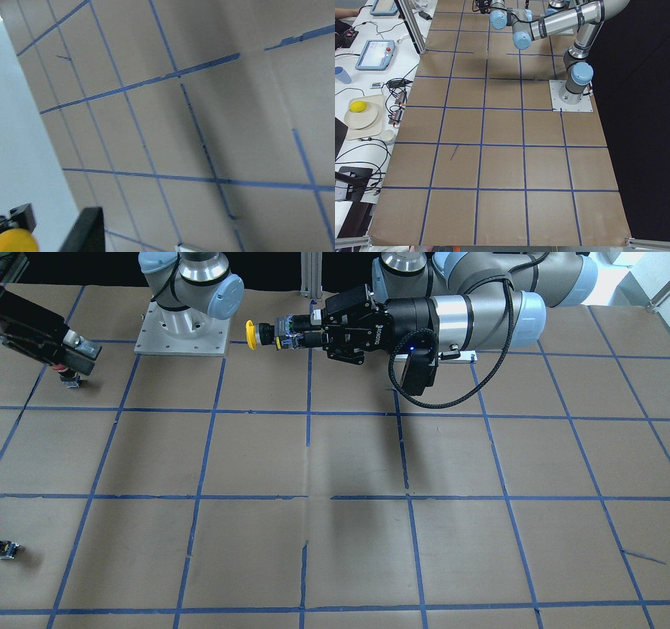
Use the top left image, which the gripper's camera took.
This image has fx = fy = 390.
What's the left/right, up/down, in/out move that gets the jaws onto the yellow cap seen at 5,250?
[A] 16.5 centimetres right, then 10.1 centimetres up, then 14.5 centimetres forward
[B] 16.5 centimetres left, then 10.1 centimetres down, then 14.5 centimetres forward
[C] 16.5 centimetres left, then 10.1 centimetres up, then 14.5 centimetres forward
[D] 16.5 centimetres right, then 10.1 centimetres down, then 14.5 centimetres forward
[B] 16.5 centimetres left, then 10.1 centimetres down, then 14.5 centimetres forward
